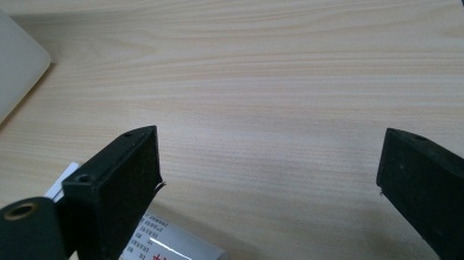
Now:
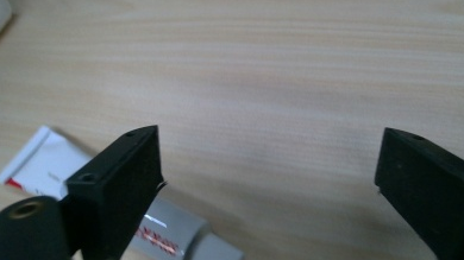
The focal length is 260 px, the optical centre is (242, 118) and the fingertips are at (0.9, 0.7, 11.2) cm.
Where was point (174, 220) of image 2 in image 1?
[191, 249]
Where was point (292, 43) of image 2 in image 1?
[301, 74]
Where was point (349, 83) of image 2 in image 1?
[360, 109]
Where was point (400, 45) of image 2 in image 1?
[408, 70]
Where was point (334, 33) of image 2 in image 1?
[343, 63]
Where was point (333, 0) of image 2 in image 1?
[339, 32]
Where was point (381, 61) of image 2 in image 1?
[390, 86]
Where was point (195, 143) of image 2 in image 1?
[212, 173]
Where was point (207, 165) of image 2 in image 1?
[224, 195]
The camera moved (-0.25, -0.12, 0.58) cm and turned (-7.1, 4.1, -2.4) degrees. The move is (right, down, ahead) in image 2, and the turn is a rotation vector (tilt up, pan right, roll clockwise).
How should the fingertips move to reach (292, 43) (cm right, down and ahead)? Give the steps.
In image 1: (301, 74)
Lens distortion: small
Without the rotation = (301, 74) rotated by (7.1, -4.1, 2.4) degrees = (286, 43)
Shift in x = 286 - 292 = -6 px, too small to triangulate
Estimated depth ≈ 15.5 cm
Right of the camera = (x - centre x) × depth / focal length = (292 - 242) × 15.5 / 260 = 3.0 cm
Down from the camera = (y - centre y) × depth / focal length = (43 - 118) × 15.5 / 260 = -4.5 cm
Offset = (right, down, depth) - fingertips = (3.0, -4.5, 15.5) - (0.9, 0.7, 11.2) = (2.1, -5.2, 4.3) cm
Is that point where the fingertips would close? no
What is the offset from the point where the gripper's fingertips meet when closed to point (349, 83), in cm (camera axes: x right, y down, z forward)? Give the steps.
In image 1: (360, 109)
Lens distortion: small, but the point shifts too little to triangulate reliably
Estimated depth ≈ 13.7 cm
Right of the camera = (x - centre x) × depth / focal length = (349 - 242) × 13.7 / 260 = 5.6 cm
Down from the camera = (y - centre y) × depth / focal length = (83 - 118) × 13.7 / 260 = -1.8 cm
Offset = (right, down, depth) - fingertips = (5.6, -1.8, 13.7) - (0.9, 0.7, 11.2) = (4.7, -2.5, 2.5) cm
Is that point where the fingertips would close? no
